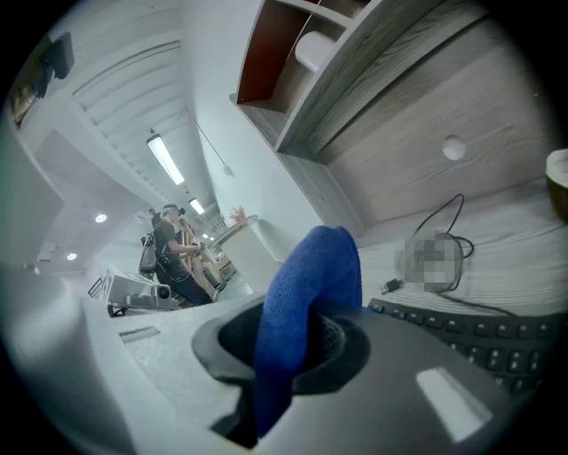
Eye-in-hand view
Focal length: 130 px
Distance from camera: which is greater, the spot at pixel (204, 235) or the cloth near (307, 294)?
The spot at pixel (204, 235)
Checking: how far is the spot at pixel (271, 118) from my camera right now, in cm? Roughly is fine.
Approx. 35 cm
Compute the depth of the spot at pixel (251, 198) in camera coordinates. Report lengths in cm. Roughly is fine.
Approx. 125 cm
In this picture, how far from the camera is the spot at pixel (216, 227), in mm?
Approx. 4682 mm
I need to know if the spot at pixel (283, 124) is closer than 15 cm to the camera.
Nope
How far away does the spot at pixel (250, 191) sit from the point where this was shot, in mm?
Approx. 1166 mm
